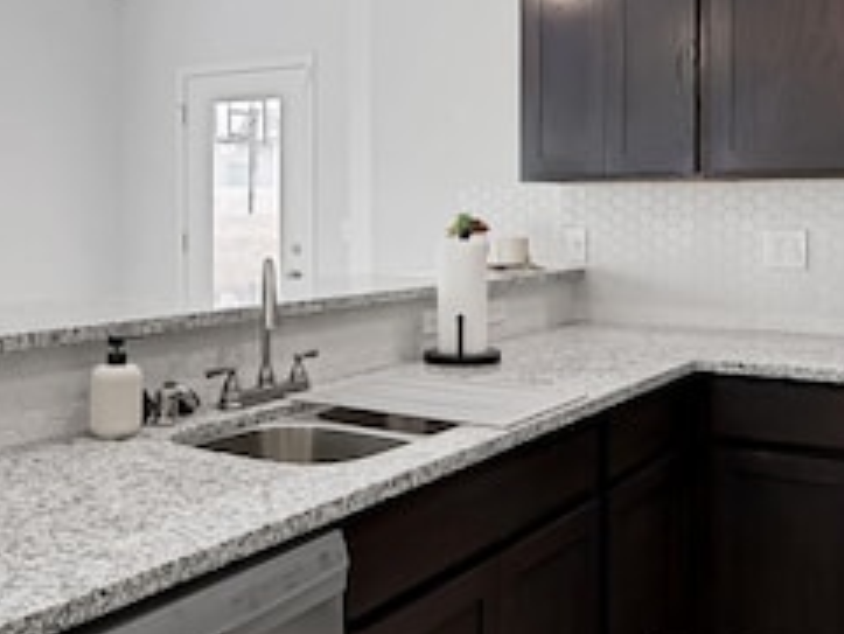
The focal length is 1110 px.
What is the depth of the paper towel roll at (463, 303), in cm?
289.6
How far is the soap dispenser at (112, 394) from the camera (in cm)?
207.3
